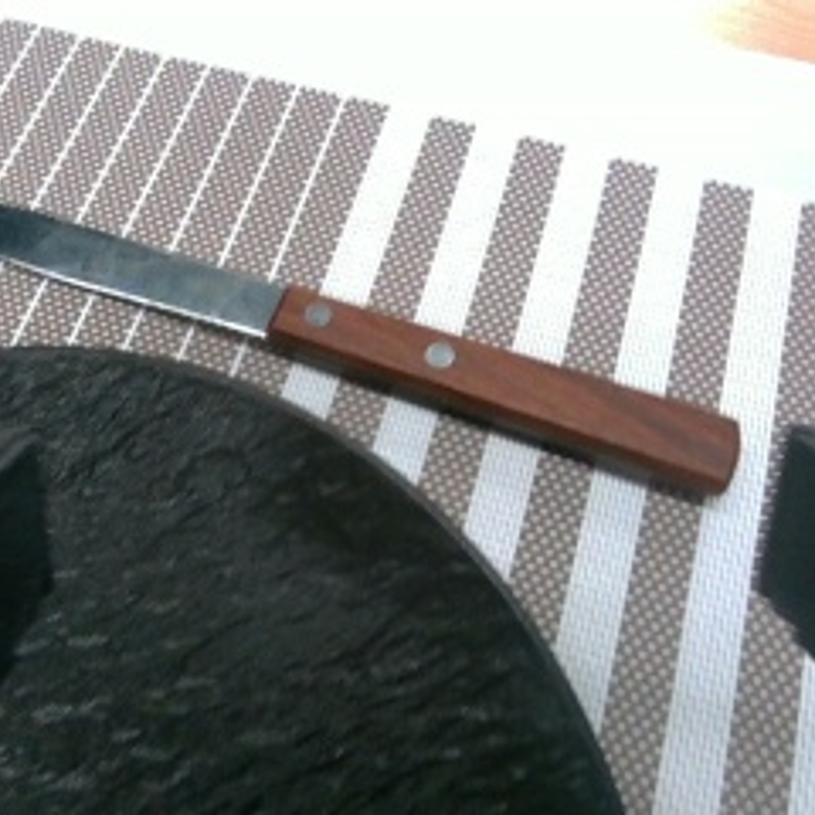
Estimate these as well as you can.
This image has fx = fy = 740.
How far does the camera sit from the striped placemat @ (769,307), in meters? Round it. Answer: Around 0.16 meters
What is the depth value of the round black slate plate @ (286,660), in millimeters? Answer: Around 127 millimeters
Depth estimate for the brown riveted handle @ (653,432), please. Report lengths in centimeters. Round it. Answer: Around 14 centimeters
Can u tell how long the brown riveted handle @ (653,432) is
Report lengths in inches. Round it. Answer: Around 4 inches
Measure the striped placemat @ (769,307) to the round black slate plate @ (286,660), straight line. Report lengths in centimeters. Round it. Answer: Around 13 centimeters
